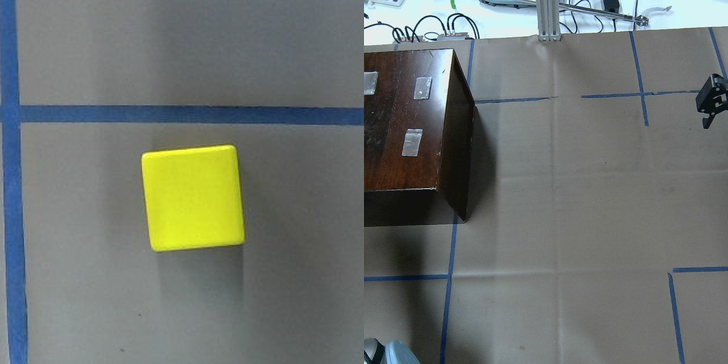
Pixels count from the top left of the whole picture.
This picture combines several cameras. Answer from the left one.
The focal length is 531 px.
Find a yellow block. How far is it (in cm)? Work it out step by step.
Position in the image: (191, 197)
Opposite edges: (188, 147), (198, 249)
Size in the image = √((198 - 188)² + (249 - 147)²) = 102 px
True size ≈ 5.1 cm
Distance from the camera = focal length · true size / size in the image = 531 · 5.1 / 102 = 26.6 cm
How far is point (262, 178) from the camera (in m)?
0.317
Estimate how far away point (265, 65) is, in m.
0.312
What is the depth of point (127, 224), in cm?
31.9
